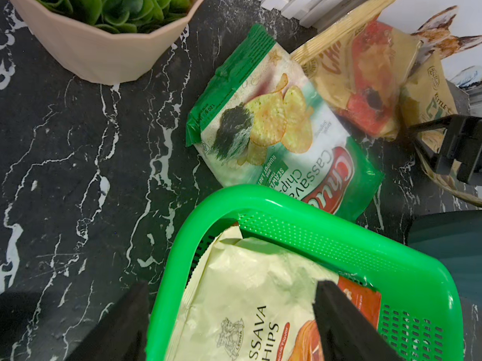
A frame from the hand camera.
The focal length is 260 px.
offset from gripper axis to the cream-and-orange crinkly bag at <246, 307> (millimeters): right: 10 / down: 158
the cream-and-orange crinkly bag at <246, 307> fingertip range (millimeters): 187
